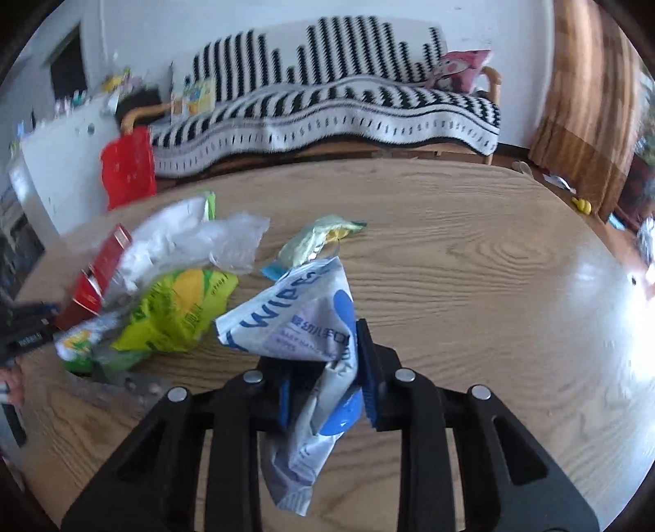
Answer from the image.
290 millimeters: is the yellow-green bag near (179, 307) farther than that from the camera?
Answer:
No
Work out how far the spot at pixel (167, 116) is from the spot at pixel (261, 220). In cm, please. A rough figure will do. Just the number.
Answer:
154
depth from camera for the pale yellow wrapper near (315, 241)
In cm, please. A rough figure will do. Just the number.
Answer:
20
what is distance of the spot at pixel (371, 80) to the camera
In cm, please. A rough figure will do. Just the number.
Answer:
101
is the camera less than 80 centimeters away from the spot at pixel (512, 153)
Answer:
No
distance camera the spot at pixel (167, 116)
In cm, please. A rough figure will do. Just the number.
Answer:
107
